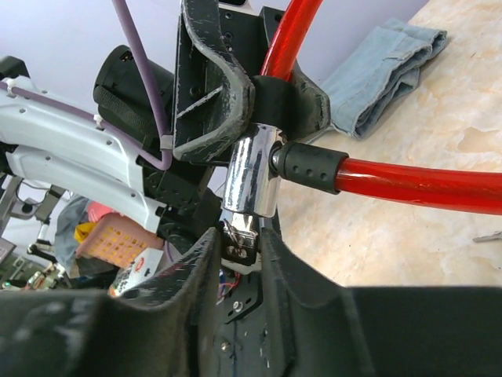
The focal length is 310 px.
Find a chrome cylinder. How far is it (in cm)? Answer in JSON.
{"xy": [252, 184], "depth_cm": 13.2}
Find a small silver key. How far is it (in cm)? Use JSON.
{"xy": [497, 236], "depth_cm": 21.9}
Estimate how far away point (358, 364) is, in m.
0.03
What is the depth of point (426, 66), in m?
0.40
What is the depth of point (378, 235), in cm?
30.6
